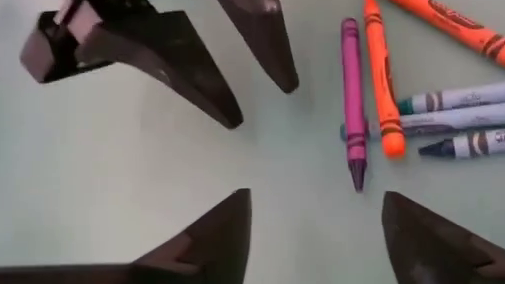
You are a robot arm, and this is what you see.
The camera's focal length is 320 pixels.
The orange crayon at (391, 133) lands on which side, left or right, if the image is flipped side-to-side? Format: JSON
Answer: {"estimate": "left"}
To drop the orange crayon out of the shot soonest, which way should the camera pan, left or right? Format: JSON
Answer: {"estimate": "left"}
